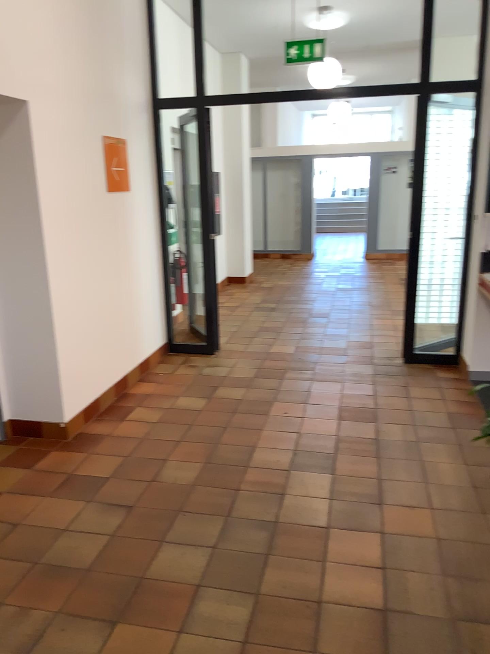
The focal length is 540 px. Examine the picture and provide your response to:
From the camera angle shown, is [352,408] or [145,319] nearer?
[352,408]

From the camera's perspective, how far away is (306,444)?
3428mm

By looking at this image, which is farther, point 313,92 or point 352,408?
point 313,92

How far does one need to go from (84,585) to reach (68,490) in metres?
0.78

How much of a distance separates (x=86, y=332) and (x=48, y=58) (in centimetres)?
175

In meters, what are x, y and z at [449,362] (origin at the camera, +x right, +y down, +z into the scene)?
(1.83, 0.38, 4.84)

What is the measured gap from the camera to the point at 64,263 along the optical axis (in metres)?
3.49

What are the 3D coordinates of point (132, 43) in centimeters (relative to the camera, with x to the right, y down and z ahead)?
(-91, -227, 445)

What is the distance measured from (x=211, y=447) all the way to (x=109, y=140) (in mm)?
2398

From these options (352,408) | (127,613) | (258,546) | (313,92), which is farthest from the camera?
(313,92)

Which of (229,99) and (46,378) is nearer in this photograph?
(46,378)

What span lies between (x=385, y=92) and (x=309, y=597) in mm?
3876

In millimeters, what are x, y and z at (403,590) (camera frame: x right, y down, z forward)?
(645, 1094, 2193)

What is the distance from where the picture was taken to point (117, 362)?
14.3 feet

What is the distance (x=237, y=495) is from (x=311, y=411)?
1.19 meters

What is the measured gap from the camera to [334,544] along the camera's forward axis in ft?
8.14

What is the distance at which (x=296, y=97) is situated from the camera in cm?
466

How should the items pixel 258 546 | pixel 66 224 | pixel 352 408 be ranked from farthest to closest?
1. pixel 352 408
2. pixel 66 224
3. pixel 258 546

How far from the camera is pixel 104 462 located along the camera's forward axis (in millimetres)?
3264

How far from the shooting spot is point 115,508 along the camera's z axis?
280cm

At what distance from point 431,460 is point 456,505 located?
1.54 ft

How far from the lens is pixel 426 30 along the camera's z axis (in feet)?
14.0

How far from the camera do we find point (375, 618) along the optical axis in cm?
206
